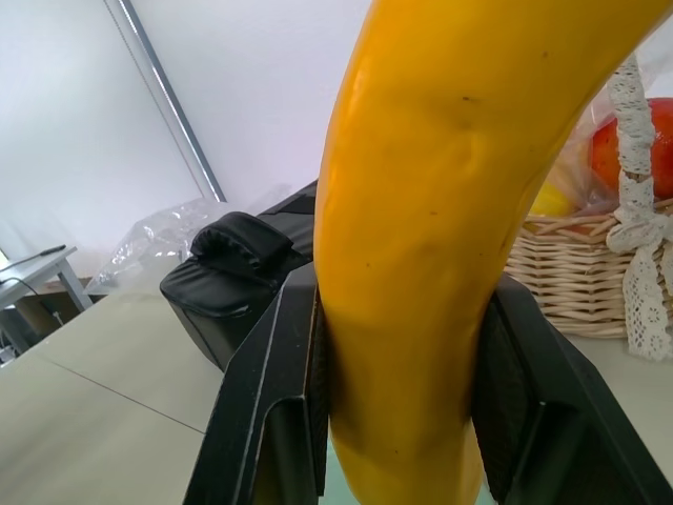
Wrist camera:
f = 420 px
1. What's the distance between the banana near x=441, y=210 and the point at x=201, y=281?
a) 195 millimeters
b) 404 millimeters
b
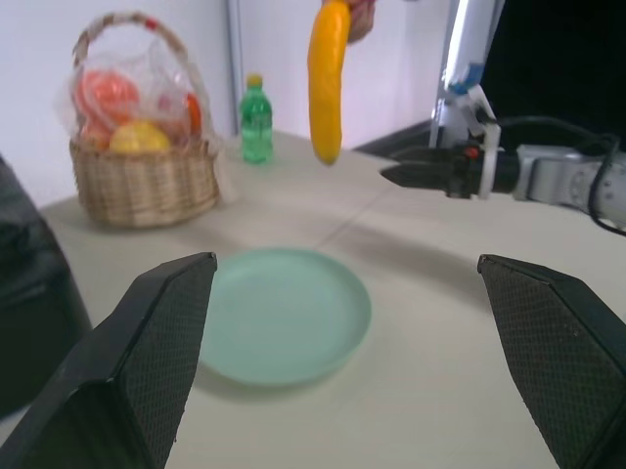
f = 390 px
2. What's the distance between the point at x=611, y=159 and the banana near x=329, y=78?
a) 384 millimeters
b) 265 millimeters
b
